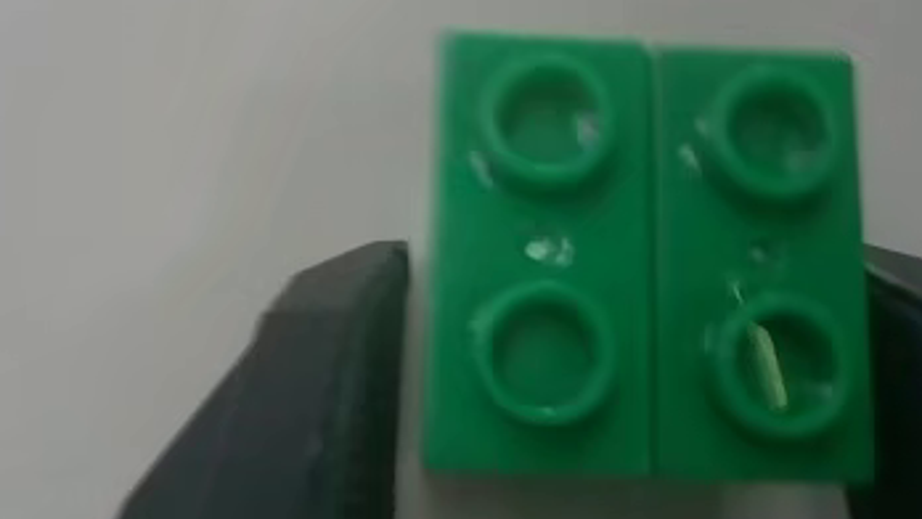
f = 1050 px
| grip width for the green cube at <541, 194> (millimetres) | 17 |
| real length of the green cube at <541, 194> (millimetres) | 33 |
